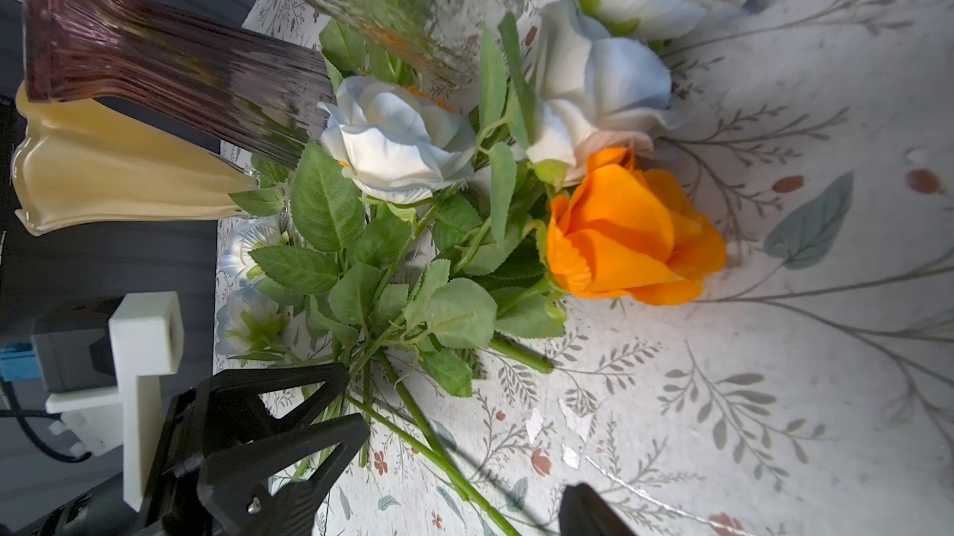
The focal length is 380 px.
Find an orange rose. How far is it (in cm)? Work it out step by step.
Pixel: (633, 243)
Edges: (574, 193), (694, 298)
Apparent span = √((694 − 574)² + (298 − 193)²) = 159 px
True span ≈ 5.8 cm
Distance from the camera = focal length × true span ÷ apparent span = 380 × 5.8 ÷ 159 = 13.9 cm
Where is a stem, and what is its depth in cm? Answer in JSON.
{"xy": [502, 346], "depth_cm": 22.2}
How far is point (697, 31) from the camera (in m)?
0.16
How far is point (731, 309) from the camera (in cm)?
15.0
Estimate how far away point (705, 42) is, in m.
0.16
